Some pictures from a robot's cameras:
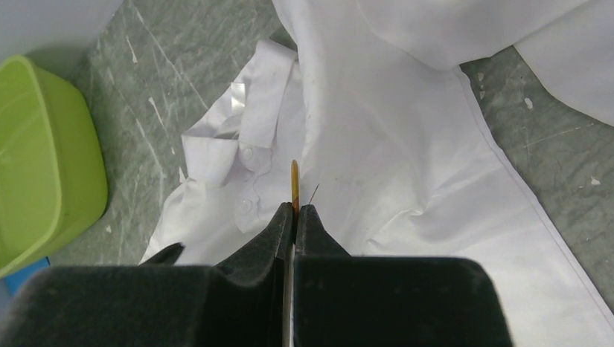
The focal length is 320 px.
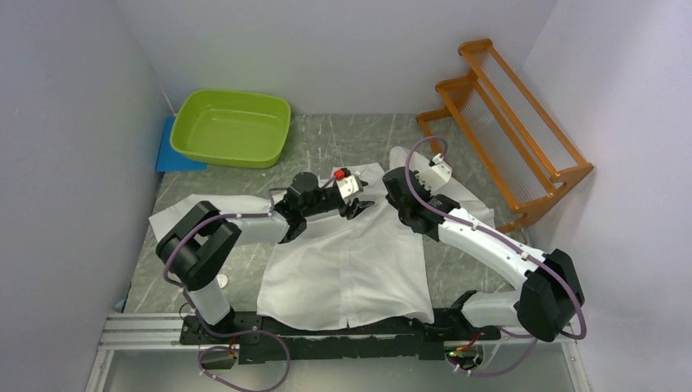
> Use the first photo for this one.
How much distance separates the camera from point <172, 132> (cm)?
The depth is 41.6cm.
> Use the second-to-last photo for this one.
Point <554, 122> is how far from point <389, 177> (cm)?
approx 12.1cm
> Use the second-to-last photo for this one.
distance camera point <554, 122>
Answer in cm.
About 22.1cm from the camera.
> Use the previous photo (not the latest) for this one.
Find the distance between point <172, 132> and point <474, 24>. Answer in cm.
It's about 35.3cm.
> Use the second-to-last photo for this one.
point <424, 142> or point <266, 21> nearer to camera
Point <424, 142> is in front.
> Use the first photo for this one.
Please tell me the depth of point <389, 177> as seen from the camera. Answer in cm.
It's about 26.4cm away.
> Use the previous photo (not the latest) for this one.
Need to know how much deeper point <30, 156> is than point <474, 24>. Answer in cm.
I'd say 33.1cm.
